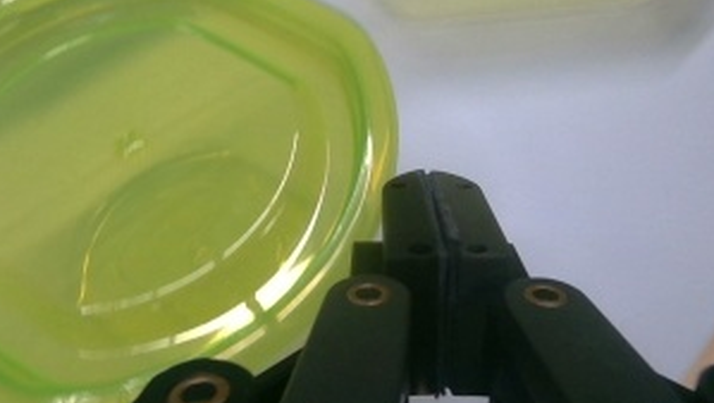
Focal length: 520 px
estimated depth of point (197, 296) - 15.2 cm
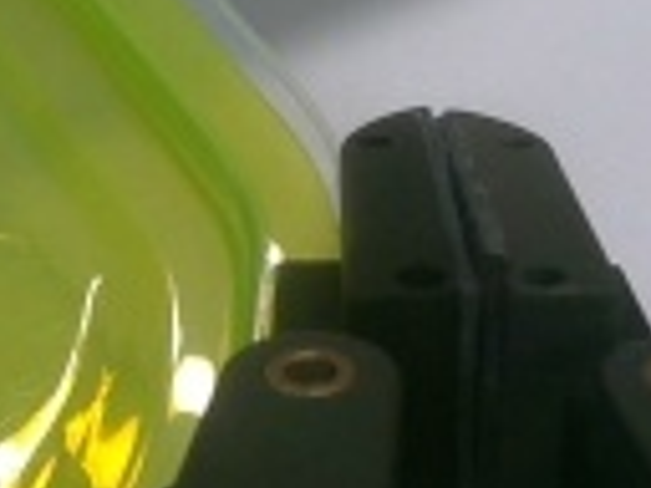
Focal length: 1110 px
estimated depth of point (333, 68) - 17.4 cm
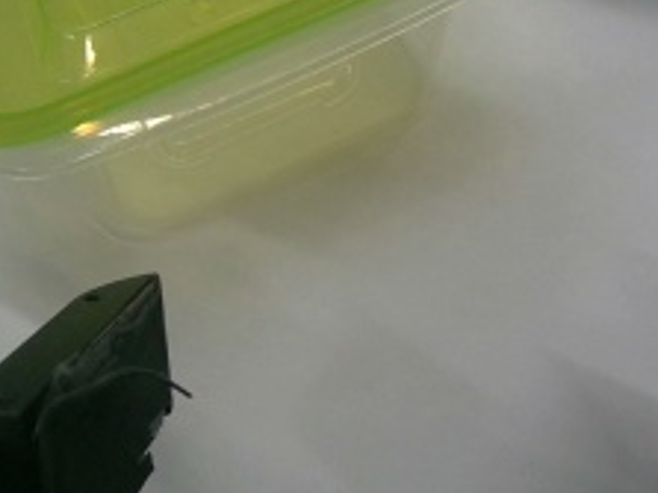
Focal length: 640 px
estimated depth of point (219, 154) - 15.7 cm
